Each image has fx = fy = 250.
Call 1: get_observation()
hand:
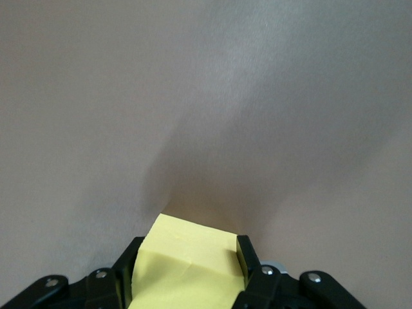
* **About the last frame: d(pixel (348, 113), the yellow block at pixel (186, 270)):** 151mm
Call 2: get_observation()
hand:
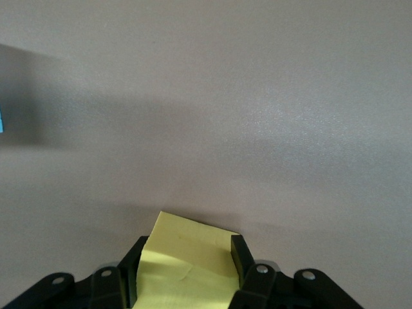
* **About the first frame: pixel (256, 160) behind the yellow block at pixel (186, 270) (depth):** 55mm
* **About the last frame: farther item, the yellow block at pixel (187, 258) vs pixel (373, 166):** pixel (373, 166)
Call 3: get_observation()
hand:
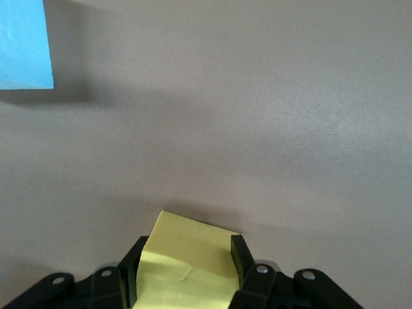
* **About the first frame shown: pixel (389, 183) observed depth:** 180mm
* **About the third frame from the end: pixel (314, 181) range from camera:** 180mm
